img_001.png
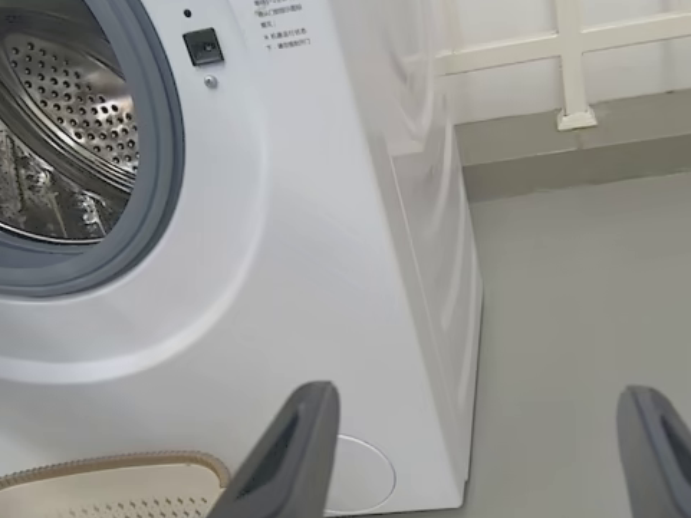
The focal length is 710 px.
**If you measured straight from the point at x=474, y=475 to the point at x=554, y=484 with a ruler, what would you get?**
7.9cm.

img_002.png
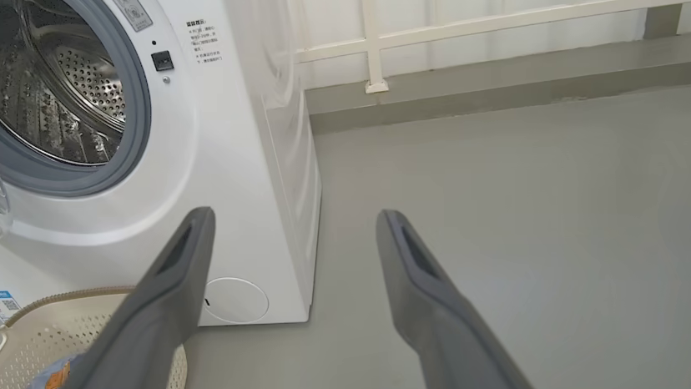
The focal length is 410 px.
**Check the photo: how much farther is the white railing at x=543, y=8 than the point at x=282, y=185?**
61.8cm.

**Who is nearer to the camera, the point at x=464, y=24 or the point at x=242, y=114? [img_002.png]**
The point at x=242, y=114.

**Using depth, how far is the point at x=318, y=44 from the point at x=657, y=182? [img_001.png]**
85.3cm.

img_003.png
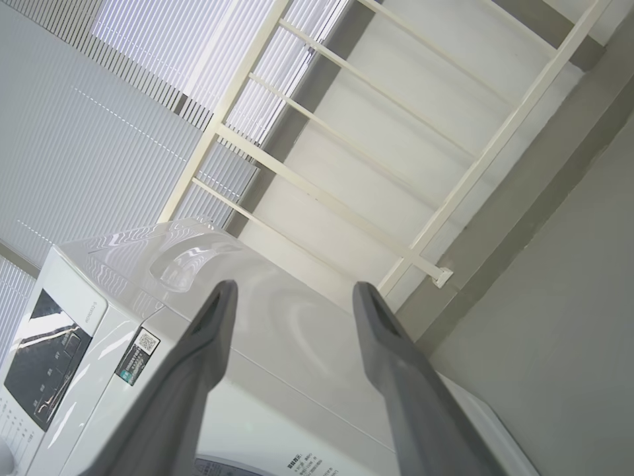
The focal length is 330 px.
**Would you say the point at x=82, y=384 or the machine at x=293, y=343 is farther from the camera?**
The machine at x=293, y=343.

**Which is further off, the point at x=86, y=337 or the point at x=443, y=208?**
The point at x=443, y=208.

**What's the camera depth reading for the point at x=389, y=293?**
113.3cm.

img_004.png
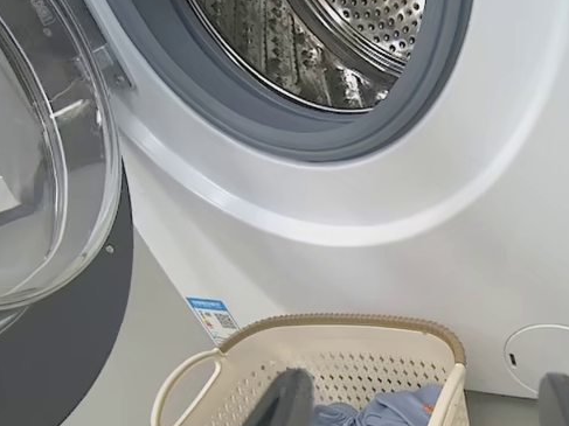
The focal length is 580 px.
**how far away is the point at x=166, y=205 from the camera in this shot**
66.4cm.

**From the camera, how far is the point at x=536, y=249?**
41.7cm.

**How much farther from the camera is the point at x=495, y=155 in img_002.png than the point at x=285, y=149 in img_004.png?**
48.2cm.

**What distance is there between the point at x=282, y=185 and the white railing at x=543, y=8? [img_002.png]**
100.7cm.

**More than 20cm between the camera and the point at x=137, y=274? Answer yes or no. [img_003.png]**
Yes.

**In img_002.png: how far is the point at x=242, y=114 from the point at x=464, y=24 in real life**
91.9cm.

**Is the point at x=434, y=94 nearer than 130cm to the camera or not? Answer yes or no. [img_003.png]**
Yes.

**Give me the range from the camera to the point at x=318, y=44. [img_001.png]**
44.7cm.

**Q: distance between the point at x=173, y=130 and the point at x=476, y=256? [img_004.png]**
30.8cm.

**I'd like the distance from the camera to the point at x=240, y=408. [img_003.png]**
30.2cm.

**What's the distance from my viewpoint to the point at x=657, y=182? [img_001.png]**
112.0cm.

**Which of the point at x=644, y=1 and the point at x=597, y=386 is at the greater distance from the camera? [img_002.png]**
The point at x=644, y=1.

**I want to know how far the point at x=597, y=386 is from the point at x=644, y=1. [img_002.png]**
105.5cm.

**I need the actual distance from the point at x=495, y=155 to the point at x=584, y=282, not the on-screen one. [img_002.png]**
40.0cm.

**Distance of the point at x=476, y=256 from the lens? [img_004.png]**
45.7cm.

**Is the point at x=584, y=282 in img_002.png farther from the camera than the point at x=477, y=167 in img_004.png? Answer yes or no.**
Yes.

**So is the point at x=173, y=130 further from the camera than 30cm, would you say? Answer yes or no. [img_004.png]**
Yes.

